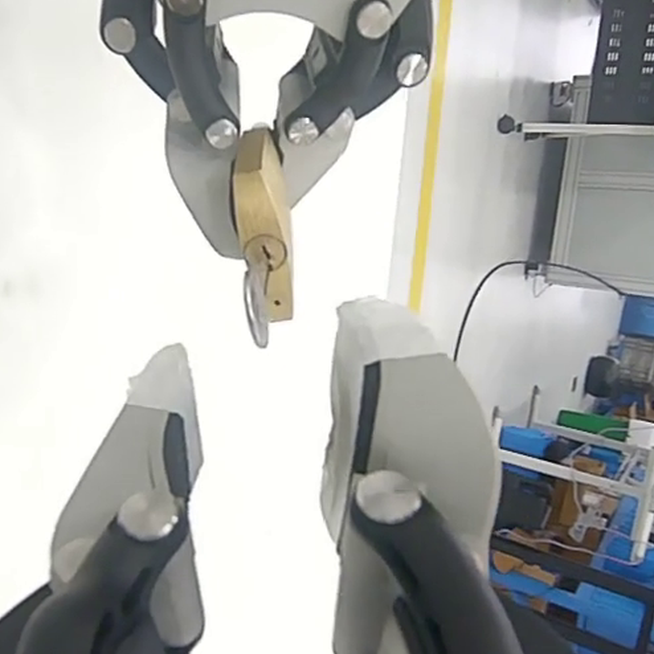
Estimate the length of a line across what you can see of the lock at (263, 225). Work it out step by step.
Real size ≈ 4.9 cm
Endpoints: (249, 130), (278, 321)
Size in the image = √((278 - 249)² + (321 - 130)²) = 193 px
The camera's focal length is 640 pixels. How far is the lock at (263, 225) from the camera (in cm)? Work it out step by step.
Distance from the camera = focal length × real size / size in the image = 640 × 4.9 / 193 = 16.2 cm
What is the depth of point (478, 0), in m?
2.269
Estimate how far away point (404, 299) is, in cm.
219.9
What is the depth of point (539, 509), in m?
2.422
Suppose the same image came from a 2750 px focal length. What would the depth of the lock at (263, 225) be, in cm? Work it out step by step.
Distance from the camera = focal length × real size / size in the image = 2750 × 4.9 / 193 = 69.8 cm
